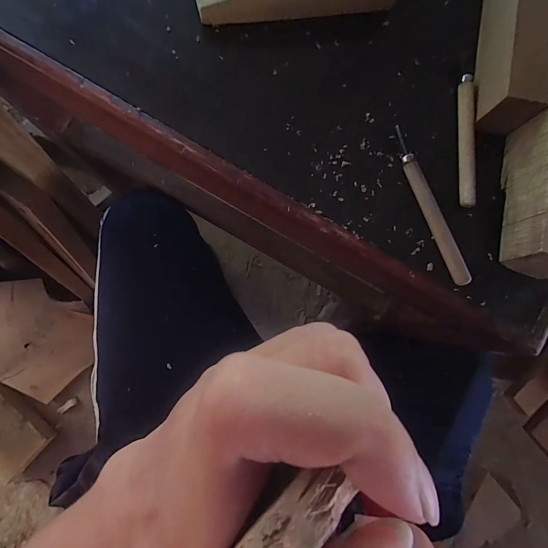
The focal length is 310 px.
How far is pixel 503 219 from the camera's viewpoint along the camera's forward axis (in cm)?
23.8

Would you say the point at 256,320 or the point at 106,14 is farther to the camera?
the point at 256,320

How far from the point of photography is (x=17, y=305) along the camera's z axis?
2.620 feet

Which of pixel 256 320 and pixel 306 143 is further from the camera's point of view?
pixel 256 320

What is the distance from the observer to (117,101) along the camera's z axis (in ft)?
0.78

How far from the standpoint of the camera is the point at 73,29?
24.3cm

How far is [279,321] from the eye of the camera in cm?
95.6

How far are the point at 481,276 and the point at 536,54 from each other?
0.16 m

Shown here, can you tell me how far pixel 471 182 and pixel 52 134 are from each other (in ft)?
1.71

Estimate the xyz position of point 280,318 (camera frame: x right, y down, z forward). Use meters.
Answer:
(0.021, 0.138, 0.954)

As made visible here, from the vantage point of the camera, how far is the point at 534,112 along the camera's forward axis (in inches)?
8.84

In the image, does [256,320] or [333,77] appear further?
[256,320]

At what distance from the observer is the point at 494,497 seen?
3.040 ft

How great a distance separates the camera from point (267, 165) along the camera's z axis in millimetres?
241

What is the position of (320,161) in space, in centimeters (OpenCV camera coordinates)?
(3.6, -8.9, 24.4)

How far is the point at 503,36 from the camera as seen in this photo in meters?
0.23

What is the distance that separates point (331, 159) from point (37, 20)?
0.25 metres

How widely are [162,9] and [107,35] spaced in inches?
1.91

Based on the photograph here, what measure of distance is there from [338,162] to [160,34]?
0.17 meters

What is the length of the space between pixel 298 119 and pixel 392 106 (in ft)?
0.26

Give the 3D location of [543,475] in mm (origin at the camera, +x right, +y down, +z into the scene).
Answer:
(838, 628, 960)
